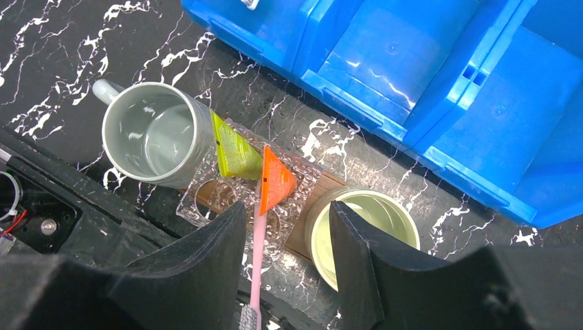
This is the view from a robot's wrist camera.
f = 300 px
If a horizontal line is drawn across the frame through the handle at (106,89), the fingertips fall below it.
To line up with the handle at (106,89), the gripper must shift left.
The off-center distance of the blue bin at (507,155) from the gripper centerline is 10.6 inches right.
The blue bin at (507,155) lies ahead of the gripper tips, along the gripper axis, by 6.1 inches.
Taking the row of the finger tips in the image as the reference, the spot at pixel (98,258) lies below it.
